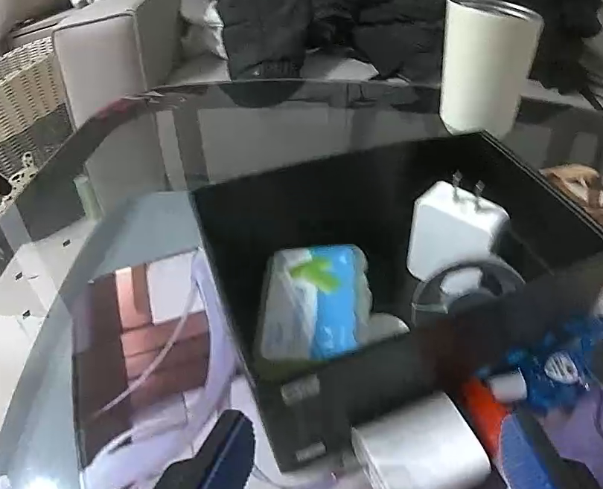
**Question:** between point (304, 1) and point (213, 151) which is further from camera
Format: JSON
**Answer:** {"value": "point (304, 1)"}

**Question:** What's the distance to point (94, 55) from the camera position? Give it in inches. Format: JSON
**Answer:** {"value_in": 27.7}

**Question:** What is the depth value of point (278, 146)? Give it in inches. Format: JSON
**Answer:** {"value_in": 16.8}

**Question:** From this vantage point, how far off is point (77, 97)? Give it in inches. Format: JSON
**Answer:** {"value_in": 30.3}

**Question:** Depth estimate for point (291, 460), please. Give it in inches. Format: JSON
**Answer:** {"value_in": 6.9}

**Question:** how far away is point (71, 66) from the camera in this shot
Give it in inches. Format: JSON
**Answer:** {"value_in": 28.4}

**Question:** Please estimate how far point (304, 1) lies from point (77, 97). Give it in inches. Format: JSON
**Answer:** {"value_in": 18.2}

